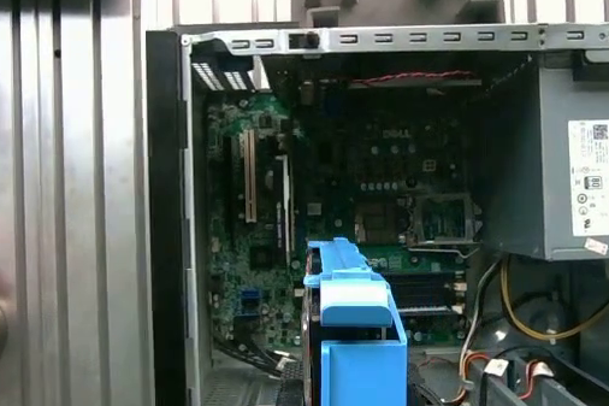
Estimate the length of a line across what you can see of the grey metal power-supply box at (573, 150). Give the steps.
Physical size ≈ 12.6 cm
Edges: (573, 71), (573, 259)
Size in the image = 259 − 71 = 188 px
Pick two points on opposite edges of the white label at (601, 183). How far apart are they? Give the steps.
Physical size ≈ 7.7 cm
Edges: (598, 119), (604, 233)
Size in the image = √((604 − 598)² + (233 − 119)²) = 114 px
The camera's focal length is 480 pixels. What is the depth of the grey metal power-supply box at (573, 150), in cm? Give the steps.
Distance from the camera = focal length × physical size ÷ size in the image = 480 × 12.6 ÷ 188 = 32.2 cm
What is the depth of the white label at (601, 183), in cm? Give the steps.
Distance from the camera = focal length × physical size ÷ size in the image = 480 × 7.7 ÷ 114 = 32.4 cm
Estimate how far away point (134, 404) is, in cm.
47.0
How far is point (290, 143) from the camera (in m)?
0.398
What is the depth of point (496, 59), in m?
0.325
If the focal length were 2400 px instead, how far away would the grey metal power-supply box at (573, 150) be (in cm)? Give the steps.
Distance from the camera = focal length × physical size ÷ size in the image = 2400 × 12.6 ÷ 188 = 160.9 cm
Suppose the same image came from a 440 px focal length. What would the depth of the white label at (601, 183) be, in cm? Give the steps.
Distance from the camera = focal length × physical size ÷ size in the image = 440 × 7.7 ÷ 114 = 29.7 cm
